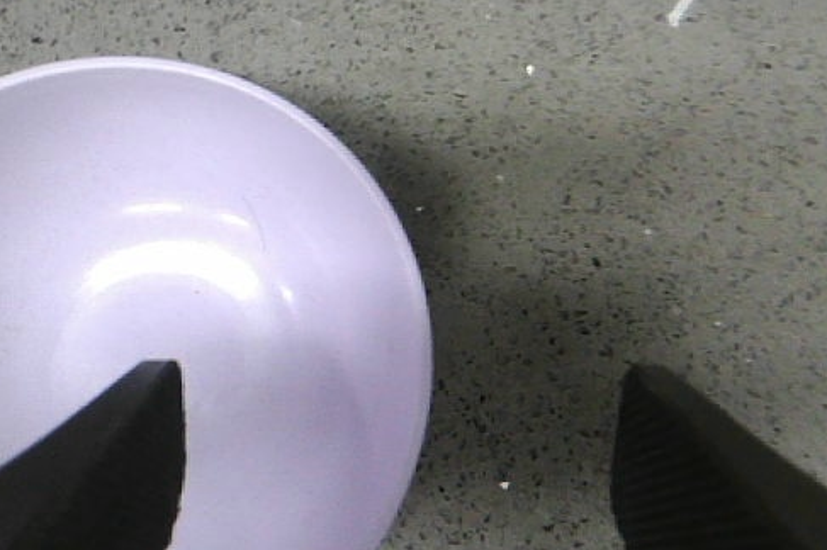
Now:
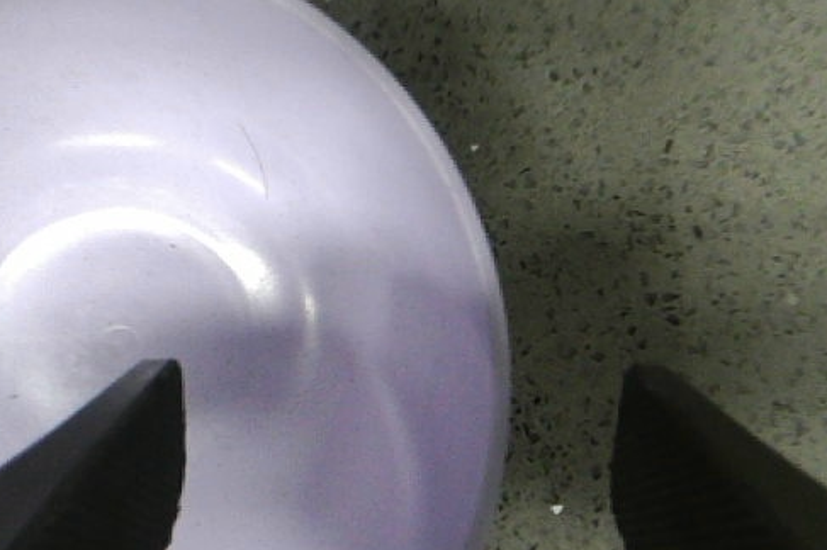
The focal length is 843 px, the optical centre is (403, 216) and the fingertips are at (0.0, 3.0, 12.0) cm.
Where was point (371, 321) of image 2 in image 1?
[341, 328]
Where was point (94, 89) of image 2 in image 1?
[137, 176]
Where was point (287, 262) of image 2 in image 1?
[280, 295]
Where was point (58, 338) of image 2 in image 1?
[112, 364]
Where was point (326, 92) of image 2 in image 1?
[301, 161]
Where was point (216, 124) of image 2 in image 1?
[226, 197]
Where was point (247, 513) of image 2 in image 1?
[252, 482]
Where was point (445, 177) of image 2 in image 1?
[390, 223]
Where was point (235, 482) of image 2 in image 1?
[241, 463]
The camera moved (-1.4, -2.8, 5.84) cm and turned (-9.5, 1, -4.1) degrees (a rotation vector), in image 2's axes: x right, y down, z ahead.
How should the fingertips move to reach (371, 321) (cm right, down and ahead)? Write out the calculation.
Match in image 1: (341, 328)
Lens distortion: small
With the camera's turn undone = (341, 328) rotated by (9.5, -1, 4.1) degrees = (324, 183)
Shift in y = 183 - 321 = -138 px
Pixels from centre = 183 - 216 = -33 px
Depth = (focal length · move down - pixels from centre · move ahead) / shift = (843 · (-2.8) - (-33) · 5.84) / (-138) = (-2360.4 - (-192.72)) / (-138) = -2167.68 / (-138) = 15.7 cm
Right of the camera = (x - centre x) · depth / focal length = (371 - 403) · 15.7 / 843 = -0.6 cm
Down from the camera = (y - centre y) · depth / focal length = (321 - 216) · 15.7 / 843 = 2.0 cm
From the fingertips = (right, down, depth) - fingertips = (-0.6, 2.0, 15.7) - (0.0, 3.0, 12.0) = (-0.6, -1.0, 3.7) cm
Would the fingertips close on that exact spot? no
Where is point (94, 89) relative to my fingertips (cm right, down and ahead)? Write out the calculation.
Match in image 1: (137, 176)
Lens distortion: small
With the camera's turn undone = (137, 176) rotated by (9.5, -1, 4.1) degrees = (123, 13)
Shift in y = 13 - 89 = -76 px
Pixels from centre = 13 - 216 = -203 px
Depth = (focal length · move down - pixels from centre · move ahead) / shift = (843 · (-2.8) - (-203) · 5.84) / (-76) = (-2360.4 - (-1185.52)) / (-76) = -1174.88 / (-76) = 15.5 cm
Right of the camera = (x - centre x) · depth / focal length = (94 - 403) · 15.5 / 843 = -5.7 cm
Down from the camera = (y - centre y) · depth / focal length = (89 - 216) · 15.5 / 843 = -2.3 cm
From the fingertips = (right, down, depth) - fingertips = (-5.7, -2.3, 15.5) - (0.0, 3.0, 12.0) = (-5.7, -5.3, 3.5) cm
Would the fingertips close on that exact spot? no
